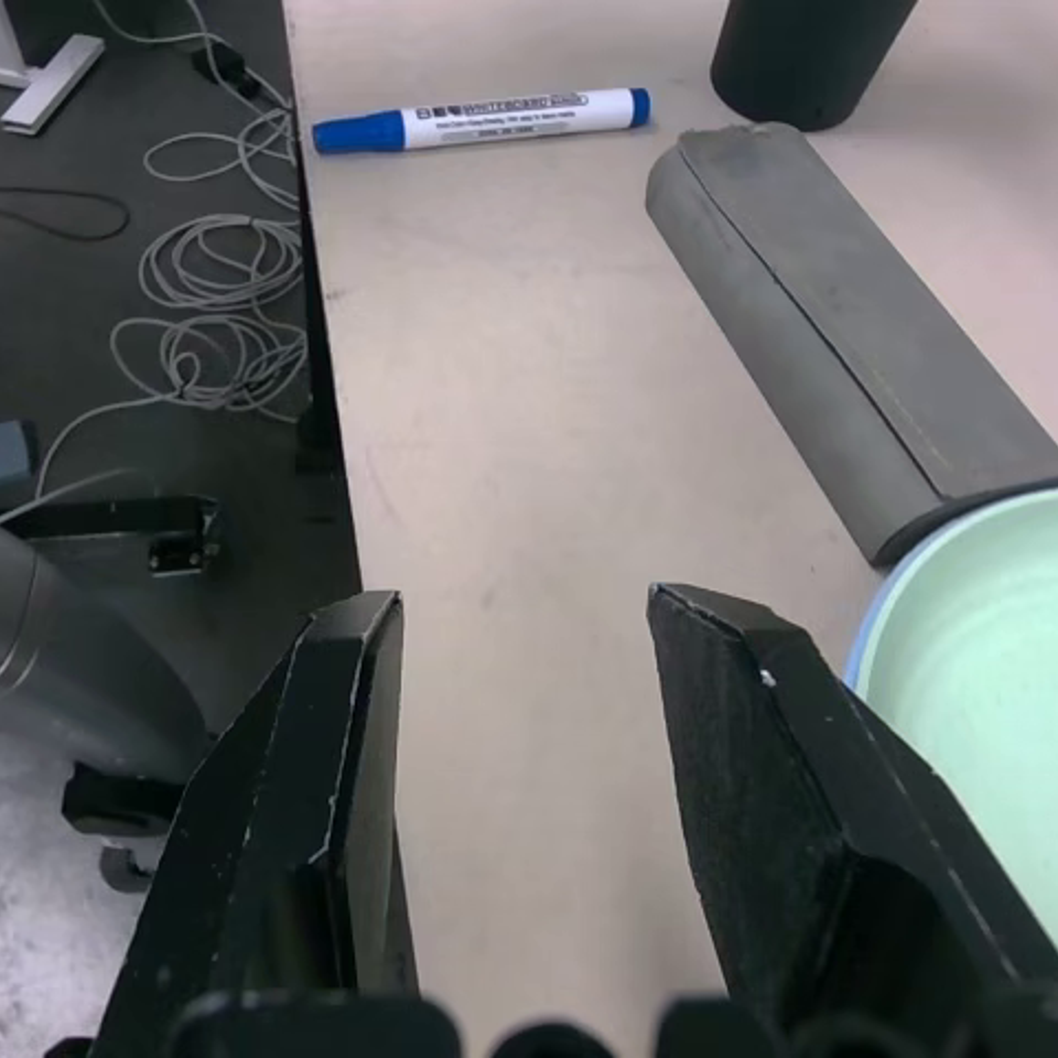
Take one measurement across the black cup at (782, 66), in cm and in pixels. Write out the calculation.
Physical span ≈ 5.3 cm
Edges: (713, 66), (878, 66)
Span in the image = 878 − 713 = 165 px
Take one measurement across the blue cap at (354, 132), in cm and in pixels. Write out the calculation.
Physical span ≈ 2.8 cm
Edges: (313, 134), (404, 130)
Span in the image = √((404 − 313)² + (134 − 130)²) = 91 px
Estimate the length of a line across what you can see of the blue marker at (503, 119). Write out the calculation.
Physical span ≈ 11.1 cm
Edges: (313, 138), (649, 105)
Span in the image = √((649 − 313)² + (138 − 105)²) = 338 px
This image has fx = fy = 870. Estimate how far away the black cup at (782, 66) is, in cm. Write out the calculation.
Distance from the camera = focal length × physical span ÷ span in the image = 870 × 5.3 ÷ 165 = 27.9 cm
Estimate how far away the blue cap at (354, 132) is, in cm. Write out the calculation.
Distance from the camera = focal length × physical span ÷ span in the image = 870 × 2.8 ÷ 91 = 26.8 cm
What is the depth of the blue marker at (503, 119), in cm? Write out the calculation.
Distance from the camera = focal length × physical span ÷ span in the image = 870 × 11.1 ÷ 338 = 28.6 cm
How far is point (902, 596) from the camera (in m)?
0.17
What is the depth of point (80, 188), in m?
1.19
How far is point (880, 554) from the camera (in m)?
0.20
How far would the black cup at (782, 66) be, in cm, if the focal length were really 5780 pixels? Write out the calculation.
Distance from the camera = focal length × physical span ÷ span in the image = 5780 × 5.3 ÷ 165 = 185.7 cm
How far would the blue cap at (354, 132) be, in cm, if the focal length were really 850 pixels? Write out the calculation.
Distance from the camera = focal length × physical span ÷ span in the image = 850 × 2.8 ÷ 91 = 26.2 cm
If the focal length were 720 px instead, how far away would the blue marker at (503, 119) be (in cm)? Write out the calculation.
Distance from the camera = focal length × physical span ÷ span in the image = 720 × 11.1 ÷ 338 = 23.6 cm
